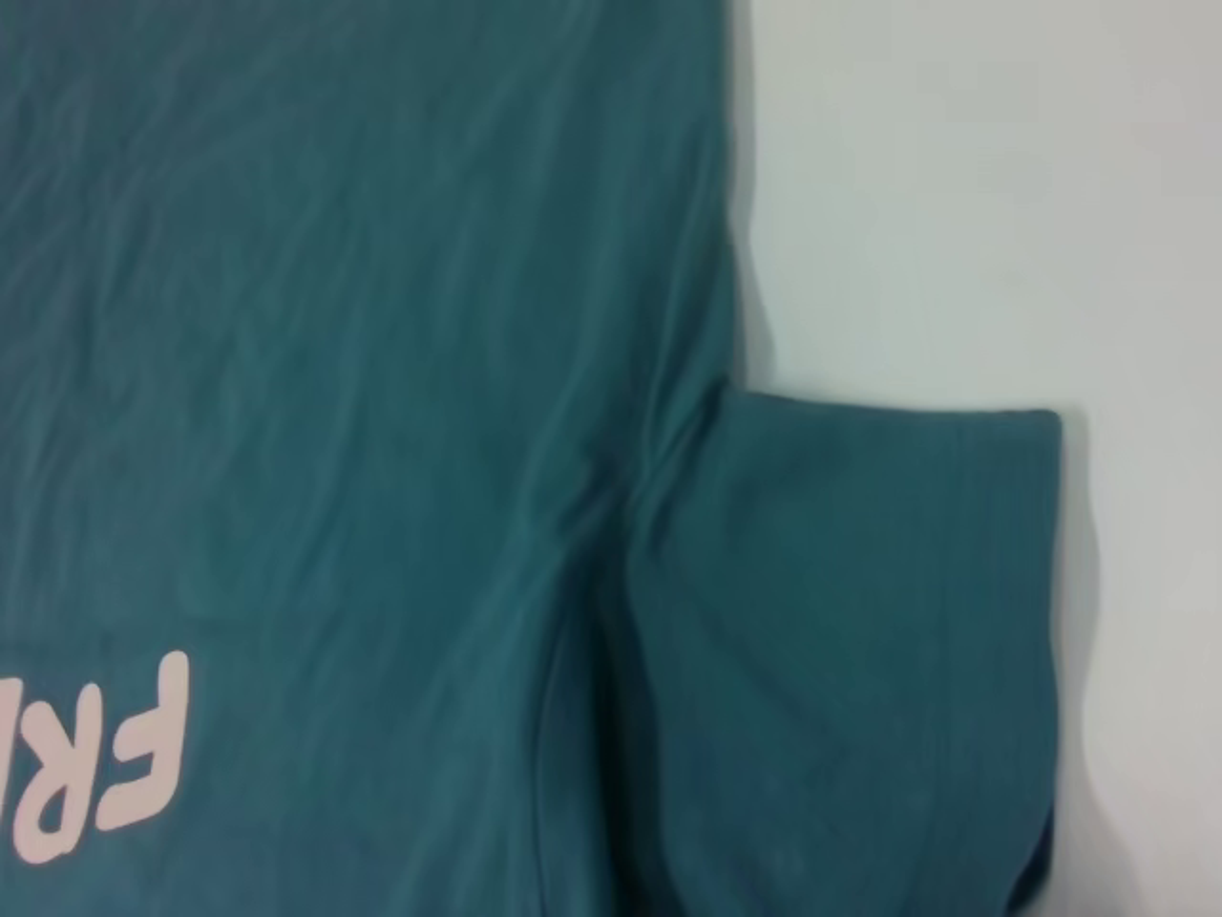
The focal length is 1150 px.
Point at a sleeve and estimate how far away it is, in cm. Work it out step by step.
Position in the image: (829, 629)
Opposite edges: (609, 651), (1050, 654)
Size in the image = √((1050 - 609)² + (654 - 651)²) = 441 px
Physical size ≈ 9.5 cm
Distance = focal length · physical size / size in the image = 1150 · 9.5 / 441 = 24.8 cm
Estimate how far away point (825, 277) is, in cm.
28.6
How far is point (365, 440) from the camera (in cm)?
34.0
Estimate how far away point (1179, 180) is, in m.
0.250
